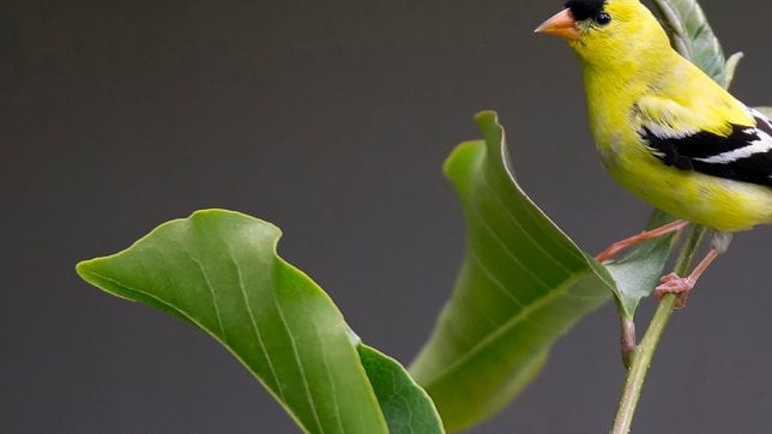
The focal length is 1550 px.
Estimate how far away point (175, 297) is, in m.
0.298
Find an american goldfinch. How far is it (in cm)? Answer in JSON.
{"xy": [705, 142], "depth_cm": 40.1}
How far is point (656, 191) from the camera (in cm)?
39.5
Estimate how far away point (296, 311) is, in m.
0.295
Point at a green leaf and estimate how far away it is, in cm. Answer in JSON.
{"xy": [510, 289], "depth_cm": 36.8}
